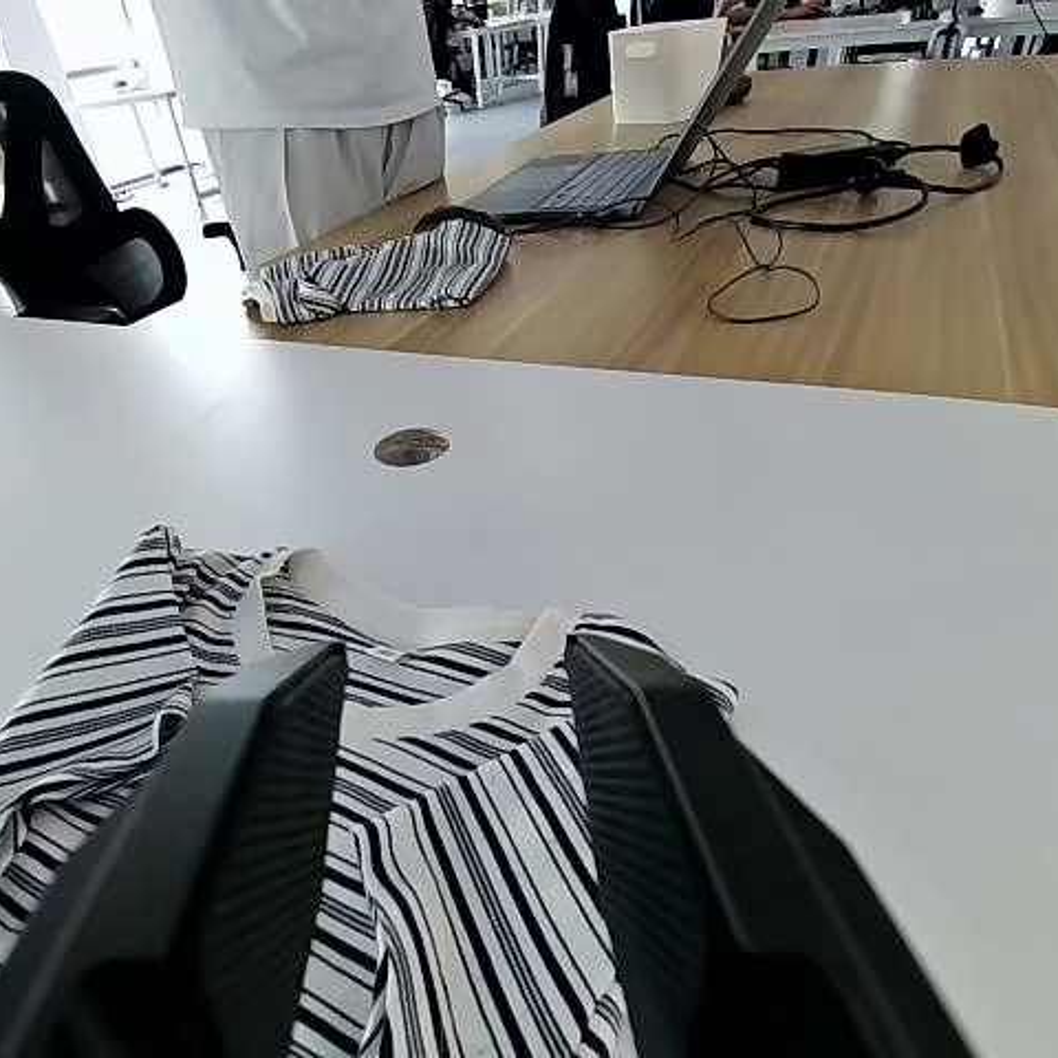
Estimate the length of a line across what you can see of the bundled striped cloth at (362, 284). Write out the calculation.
True span ≈ 24.0 cm
Opposite edges: (258, 309), (507, 250)
Apparent span = √((507 - 258)² + (309 - 250)²) = 256 px
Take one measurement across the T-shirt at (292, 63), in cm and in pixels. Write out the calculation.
True span ≈ 30.8 cm
Opposite edges: (170, 63), (430, 63)
Apparent span = 430 - 170 = 260 px
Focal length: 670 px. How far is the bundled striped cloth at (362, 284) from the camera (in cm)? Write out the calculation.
Distance = focal length · true span / apparent span = 670 · 24.0 / 256 = 62.8 cm
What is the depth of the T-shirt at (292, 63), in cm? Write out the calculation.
Distance = focal length · true span / apparent span = 670 · 30.8 / 260 = 79.4 cm
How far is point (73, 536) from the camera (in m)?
0.38
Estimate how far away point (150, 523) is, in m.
0.38
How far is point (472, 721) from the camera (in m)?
0.24
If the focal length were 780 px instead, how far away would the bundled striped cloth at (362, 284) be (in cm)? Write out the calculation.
Distance = focal length · true span / apparent span = 780 · 24.0 / 256 = 73.1 cm
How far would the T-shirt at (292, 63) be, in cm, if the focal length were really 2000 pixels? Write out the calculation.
Distance = focal length · true span / apparent span = 2000 · 30.8 / 260 = 236.9 cm
